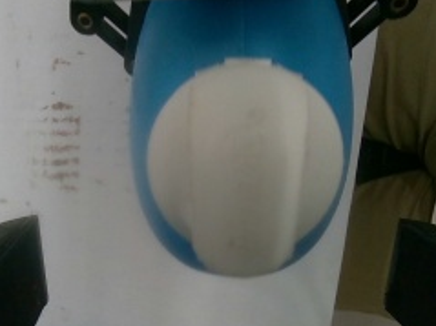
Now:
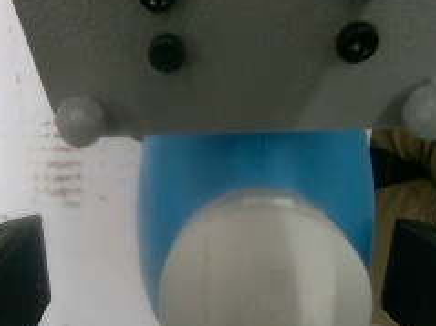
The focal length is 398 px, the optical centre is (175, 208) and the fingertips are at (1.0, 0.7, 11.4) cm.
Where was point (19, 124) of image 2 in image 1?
[17, 109]
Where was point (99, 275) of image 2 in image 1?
[95, 259]
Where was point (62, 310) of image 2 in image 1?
[59, 292]
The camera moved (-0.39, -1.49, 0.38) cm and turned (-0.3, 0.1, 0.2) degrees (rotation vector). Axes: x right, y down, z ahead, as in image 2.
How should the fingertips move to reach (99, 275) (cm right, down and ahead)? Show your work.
Match in image 1: (95, 259)
Lens distortion: small
Without the rotation = (95, 259) rotated by (0.3, -0.1, -0.2) degrees = (95, 257)
Parallax in y = 257 - 275 = -18 px
Pixels from centre = 257 - 208 = 49 px
Depth = (focal length * move down - pixels from centre * move ahead) / parallax = (398 * (-1.49) - 49 * 0.38) / (-18) = (-593.02 - 18.62) / (-18) = -611.64 / (-18) = 34.0 cm
Right of the camera = (x - centre x) * depth / focal length = (99 - 175) * 34.0 / 398 = -6.5 cm
Down from the camera = (y - centre y) * depth / focal length = (275 - 208) * 34.0 / 398 = 5.7 cm
Offset = (right, down, depth) - fingertips = (-6.5, 5.7, 34.0) - (1.0, 0.7, 11.4) = (-7.5, 5.0, 22.6) cm
Between the fingers? no
